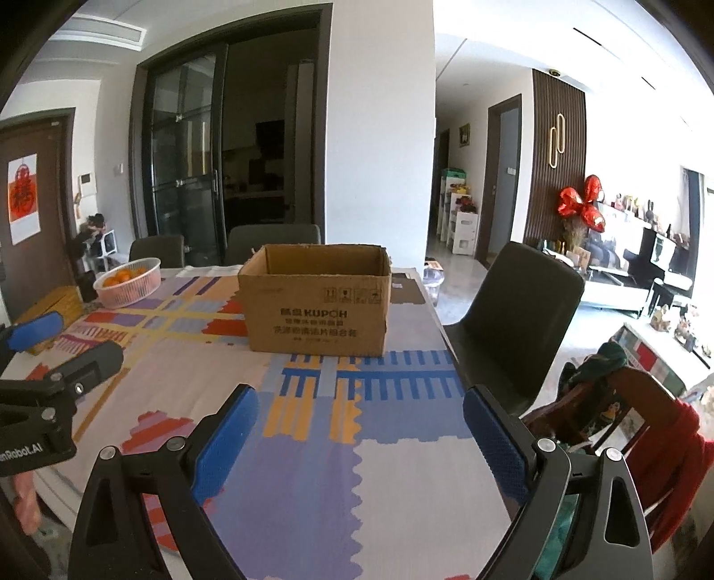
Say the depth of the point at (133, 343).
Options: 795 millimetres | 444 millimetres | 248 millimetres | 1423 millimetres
444 millimetres
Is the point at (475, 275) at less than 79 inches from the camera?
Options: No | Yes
No
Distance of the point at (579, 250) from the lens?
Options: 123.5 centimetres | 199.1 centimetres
199.1 centimetres
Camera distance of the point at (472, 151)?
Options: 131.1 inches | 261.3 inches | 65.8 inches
131.1 inches
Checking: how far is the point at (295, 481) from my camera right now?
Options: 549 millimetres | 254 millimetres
254 millimetres
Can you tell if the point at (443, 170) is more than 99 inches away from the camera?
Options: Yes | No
Yes
